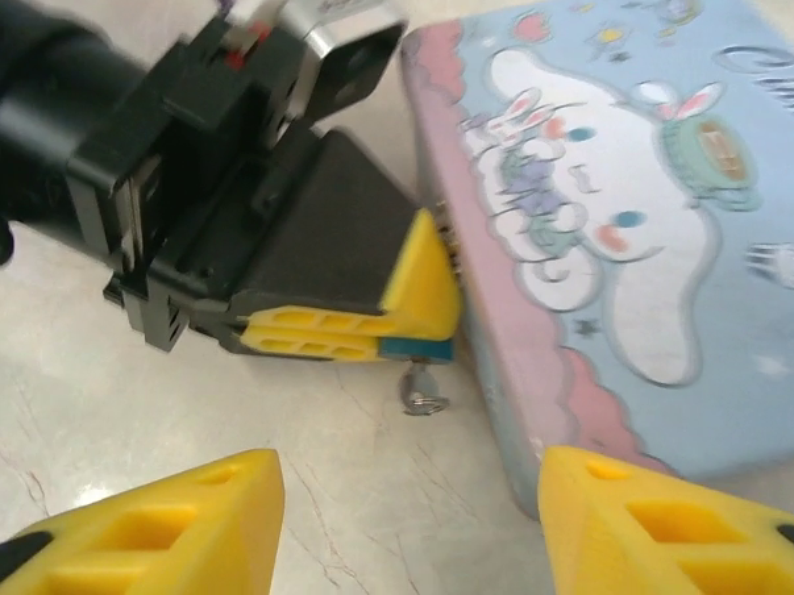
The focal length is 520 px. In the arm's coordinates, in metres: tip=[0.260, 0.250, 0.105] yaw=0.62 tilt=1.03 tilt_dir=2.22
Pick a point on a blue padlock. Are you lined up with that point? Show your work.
Blue padlock: pixel (416, 348)
Spot straight below the gripper: (423, 539)
Offset right in the picture ~ -0.001 m
Offset up in the picture ~ 0.051 m
Picture right, in the arm's axes = (cos(yaw), sin(yaw)) = (cos(0.62), sin(0.62)) = (0.814, 0.581)
Picture up, in the arm's axes = (-sin(yaw), cos(yaw)) = (-0.581, 0.814)
Move = offset right * picture right + offset up * picture up = -0.001 * (0.814, 0.581) + 0.051 * (-0.581, 0.814) = (-0.030, 0.041) m
Goal = tip + move = (0.260, 0.250) + (-0.030, 0.041) = (0.230, 0.291) m
Distance to move = sqrt((-0.030)**2 + 0.041**2) = 0.051 m
Lined up (within 0.02 m)? 0.051 >= 0.02, so no
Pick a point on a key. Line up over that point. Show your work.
Key: pixel (422, 394)
Spot straight below the gripper: (423, 539)
Offset right in the picture ~ 0.000 m
Offset up in the picture ~ 0.052 m
Picture right, in the arm's axes = (cos(yaw), sin(yaw)) = (cos(0.62), sin(0.62)) = (0.814, 0.581)
Picture up, in the arm's axes = (-sin(yaw), cos(yaw)) = (-0.581, 0.814)
Move = offset right * picture right + offset up * picture up = 0.000 * (0.814, 0.581) + 0.052 * (-0.581, 0.814) = (-0.030, 0.042) m
Goal = tip + move = (0.260, 0.250) + (-0.030, 0.042) = (0.230, 0.292) m
Distance to move = sqrt((-0.030)**2 + 0.042**2) = 0.052 m
Lined up to begin with (within 0.02 m)? 0.052 >= 0.02, so no
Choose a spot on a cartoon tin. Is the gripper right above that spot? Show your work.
Cartoon tin: pixel (619, 227)
Spot straight below the gripper: (423, 539)
Offset right in the picture ~ 0.057 m
Offset up in the picture ~ 0.070 m
Picture right, in the arm's axes = (cos(yaw), sin(yaw)) = (cos(0.62), sin(0.62)) = (0.814, 0.581)
Picture up, in the arm's axes = (-sin(yaw), cos(yaw)) = (-0.581, 0.814)
Move = offset right * picture right + offset up * picture up = 0.057 * (0.814, 0.581) + 0.070 * (-0.581, 0.814) = (0.006, 0.090) m
Goal = tip + move = (0.260, 0.250) + (0.006, 0.090) = (0.266, 0.340) m
Distance to move = sqrt(0.006**2 + 0.090**2) = 0.090 m
Lined up (within 0.02 m)? 0.090 >= 0.02, so no
